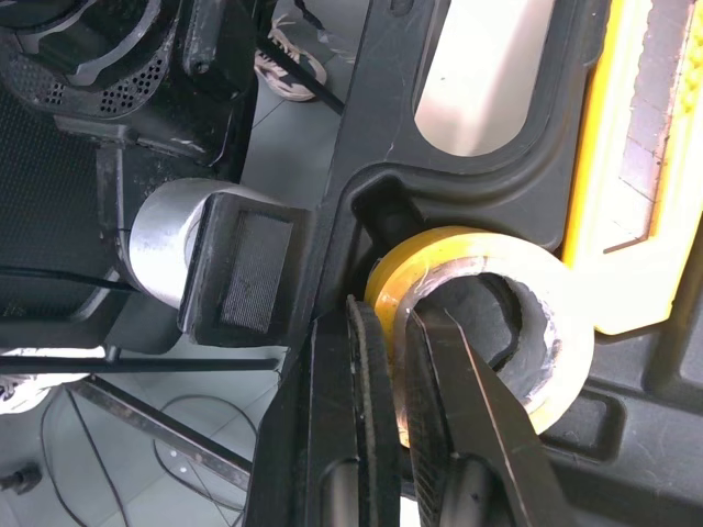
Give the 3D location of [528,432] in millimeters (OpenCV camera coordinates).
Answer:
(26, 24, 62)

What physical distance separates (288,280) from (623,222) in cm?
8.0

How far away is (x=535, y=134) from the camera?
10.2 centimetres

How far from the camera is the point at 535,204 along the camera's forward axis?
100mm

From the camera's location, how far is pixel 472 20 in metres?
0.12

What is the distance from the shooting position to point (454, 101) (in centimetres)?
11.4

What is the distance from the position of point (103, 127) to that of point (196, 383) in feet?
2.46

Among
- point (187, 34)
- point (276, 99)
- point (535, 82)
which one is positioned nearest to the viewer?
point (535, 82)

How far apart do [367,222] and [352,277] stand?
0.01 metres

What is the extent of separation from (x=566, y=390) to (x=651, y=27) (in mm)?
88

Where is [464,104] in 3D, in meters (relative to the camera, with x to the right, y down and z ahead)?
(0.030, -0.043, 0.114)

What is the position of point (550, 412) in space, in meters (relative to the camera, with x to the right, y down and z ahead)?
(0.044, 0.032, 0.093)

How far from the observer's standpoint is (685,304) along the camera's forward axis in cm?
9.6

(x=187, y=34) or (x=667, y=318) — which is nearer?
(x=667, y=318)

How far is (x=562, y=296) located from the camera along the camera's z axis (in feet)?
0.30

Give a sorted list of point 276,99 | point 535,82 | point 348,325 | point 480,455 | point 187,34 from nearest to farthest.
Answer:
point 480,455 < point 348,325 < point 535,82 < point 187,34 < point 276,99

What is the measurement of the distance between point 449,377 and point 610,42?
0.297 feet

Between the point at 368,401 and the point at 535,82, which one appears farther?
the point at 535,82

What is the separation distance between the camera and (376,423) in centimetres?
6.2

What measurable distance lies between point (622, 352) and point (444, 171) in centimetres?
6.0

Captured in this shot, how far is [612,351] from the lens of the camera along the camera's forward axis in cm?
10.0

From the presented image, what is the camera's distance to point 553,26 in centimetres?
10.4

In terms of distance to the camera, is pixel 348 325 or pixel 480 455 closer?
pixel 480 455
